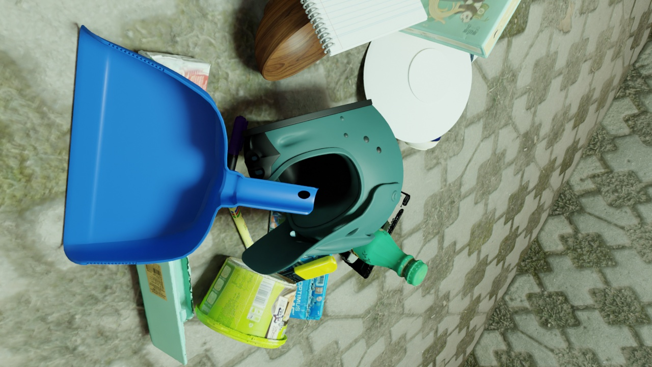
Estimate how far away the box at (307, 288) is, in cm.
83.7
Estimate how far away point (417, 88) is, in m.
0.79
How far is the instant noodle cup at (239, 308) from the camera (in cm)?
71.2
